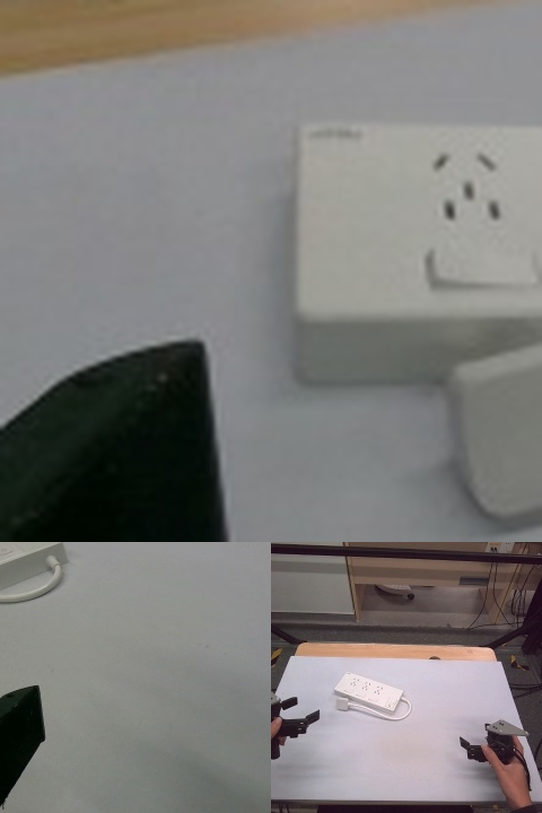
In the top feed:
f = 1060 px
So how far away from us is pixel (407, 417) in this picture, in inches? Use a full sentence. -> Relative to the camera, pixel (407, 417) sits at a depth of 10.8 inches.
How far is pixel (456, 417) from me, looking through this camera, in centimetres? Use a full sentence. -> The z-distance from the camera to pixel (456, 417) is 24.2 centimetres.
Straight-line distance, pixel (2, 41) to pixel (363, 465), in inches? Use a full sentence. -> The distance of pixel (2, 41) from pixel (363, 465) is about 10.5 inches.
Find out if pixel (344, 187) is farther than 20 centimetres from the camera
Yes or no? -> yes
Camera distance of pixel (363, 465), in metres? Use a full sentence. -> The distance from the camera to pixel (363, 465) is 0.264 metres.
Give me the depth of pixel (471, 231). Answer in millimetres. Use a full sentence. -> The estimated depth of pixel (471, 231) from the camera is 292 millimetres.
